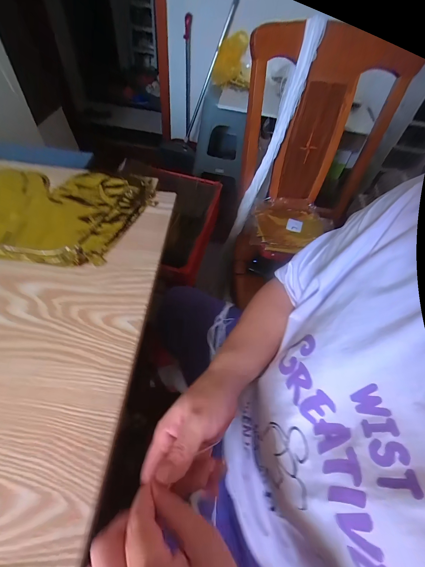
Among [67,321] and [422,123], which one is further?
[422,123]

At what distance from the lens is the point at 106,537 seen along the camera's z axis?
0.570 feet

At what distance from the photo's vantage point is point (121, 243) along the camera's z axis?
40.6 centimetres

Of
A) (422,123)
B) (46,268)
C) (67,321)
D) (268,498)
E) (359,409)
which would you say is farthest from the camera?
(422,123)

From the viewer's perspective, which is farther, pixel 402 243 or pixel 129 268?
pixel 129 268

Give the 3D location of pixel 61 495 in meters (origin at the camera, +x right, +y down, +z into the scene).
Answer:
(-0.131, 0.183, 0.223)

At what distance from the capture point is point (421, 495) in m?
0.159

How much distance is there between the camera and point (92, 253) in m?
0.386

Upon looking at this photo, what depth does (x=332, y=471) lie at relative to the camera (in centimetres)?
20.2

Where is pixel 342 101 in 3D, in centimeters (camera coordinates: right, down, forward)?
(41.0, -57.7, 81.5)

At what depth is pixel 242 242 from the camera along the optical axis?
3.297ft

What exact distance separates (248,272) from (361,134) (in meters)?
1.985

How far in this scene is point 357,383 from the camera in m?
0.218

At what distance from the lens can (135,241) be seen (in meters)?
0.412

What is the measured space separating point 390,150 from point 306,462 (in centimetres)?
228.1

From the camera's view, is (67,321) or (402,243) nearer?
(402,243)

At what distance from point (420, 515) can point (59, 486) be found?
0.892 feet

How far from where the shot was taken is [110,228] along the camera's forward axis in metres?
0.421

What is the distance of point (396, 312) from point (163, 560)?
235 millimetres

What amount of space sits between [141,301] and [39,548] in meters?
0.236

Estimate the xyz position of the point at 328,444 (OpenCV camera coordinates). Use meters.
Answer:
(0.098, 0.136, 0.218)

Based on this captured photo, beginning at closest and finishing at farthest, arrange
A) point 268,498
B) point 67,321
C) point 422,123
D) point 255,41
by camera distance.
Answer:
point 268,498 < point 67,321 < point 255,41 < point 422,123

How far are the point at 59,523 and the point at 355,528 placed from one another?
0.230 metres
